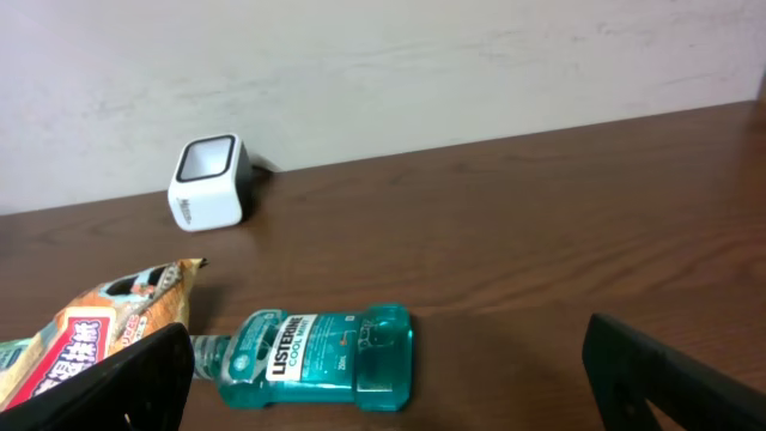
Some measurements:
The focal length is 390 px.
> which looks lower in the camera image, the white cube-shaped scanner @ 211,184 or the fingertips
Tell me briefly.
The fingertips are lower in the camera image.
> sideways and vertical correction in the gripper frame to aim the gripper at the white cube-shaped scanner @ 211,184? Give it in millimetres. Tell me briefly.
It's 207 mm to the left and 92 mm down.
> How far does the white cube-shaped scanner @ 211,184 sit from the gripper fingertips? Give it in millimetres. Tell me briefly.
Distance is 433 mm.
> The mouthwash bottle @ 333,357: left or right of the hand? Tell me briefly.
From what I can see, left.
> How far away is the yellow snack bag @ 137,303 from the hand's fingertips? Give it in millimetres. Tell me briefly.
Around 280 mm to the yellow snack bag @ 137,303.
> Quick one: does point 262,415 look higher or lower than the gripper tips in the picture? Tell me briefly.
In the picture, point 262,415 appears lower than the gripper tips.
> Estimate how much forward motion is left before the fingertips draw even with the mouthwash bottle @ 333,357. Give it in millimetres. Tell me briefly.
I'd say 118 mm.
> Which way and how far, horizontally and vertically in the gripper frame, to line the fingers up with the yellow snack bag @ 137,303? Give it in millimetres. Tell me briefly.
Shift 190 mm to the left and 117 mm down.
